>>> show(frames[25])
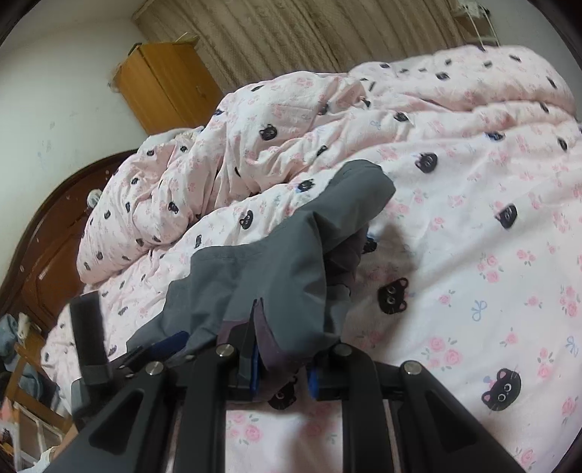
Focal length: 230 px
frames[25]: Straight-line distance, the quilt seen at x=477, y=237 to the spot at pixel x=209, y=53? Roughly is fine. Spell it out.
two thousand three hundred thirty-six millimetres
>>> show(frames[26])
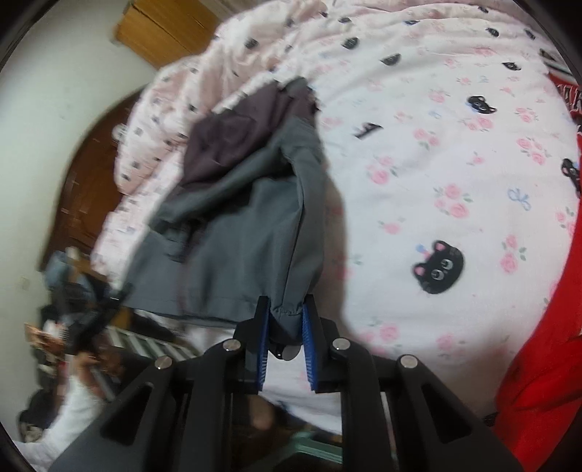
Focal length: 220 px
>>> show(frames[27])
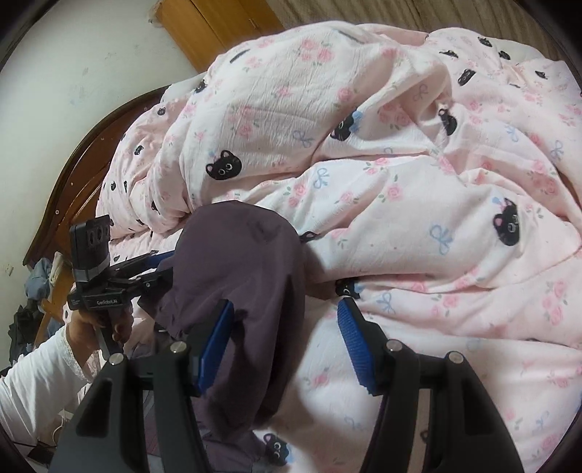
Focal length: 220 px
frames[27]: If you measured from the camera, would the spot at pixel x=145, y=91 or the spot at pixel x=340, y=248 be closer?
the spot at pixel x=340, y=248
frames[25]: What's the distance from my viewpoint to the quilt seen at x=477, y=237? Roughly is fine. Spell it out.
one hundred sixty millimetres
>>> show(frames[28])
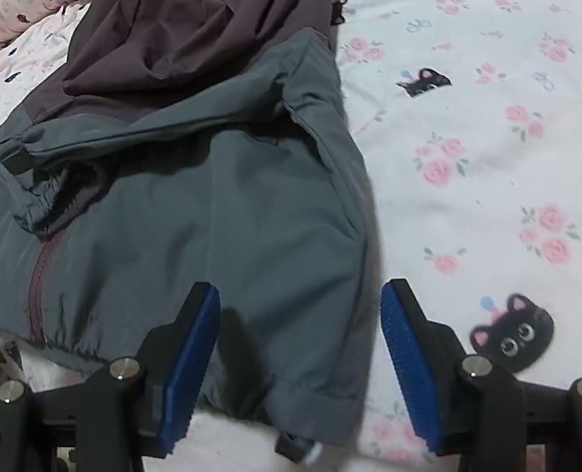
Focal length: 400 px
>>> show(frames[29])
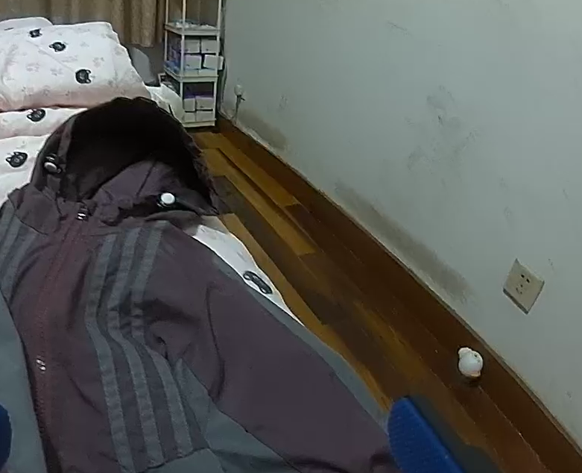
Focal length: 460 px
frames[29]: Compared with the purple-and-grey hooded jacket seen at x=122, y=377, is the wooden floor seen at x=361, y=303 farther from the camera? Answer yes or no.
yes
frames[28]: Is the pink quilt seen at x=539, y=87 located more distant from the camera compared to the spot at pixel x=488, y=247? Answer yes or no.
yes
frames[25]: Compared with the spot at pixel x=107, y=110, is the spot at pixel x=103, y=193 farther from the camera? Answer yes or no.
no
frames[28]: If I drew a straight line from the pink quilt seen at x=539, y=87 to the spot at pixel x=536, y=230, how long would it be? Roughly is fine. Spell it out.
ninety-three millimetres
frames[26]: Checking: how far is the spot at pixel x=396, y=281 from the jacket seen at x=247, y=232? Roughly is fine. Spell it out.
one hundred twenty-four millimetres
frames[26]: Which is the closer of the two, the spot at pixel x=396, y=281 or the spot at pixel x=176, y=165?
the spot at pixel x=396, y=281
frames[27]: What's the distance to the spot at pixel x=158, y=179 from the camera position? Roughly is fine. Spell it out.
three hundred nineteen millimetres
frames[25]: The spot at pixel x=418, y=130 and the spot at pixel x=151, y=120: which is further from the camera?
the spot at pixel x=151, y=120
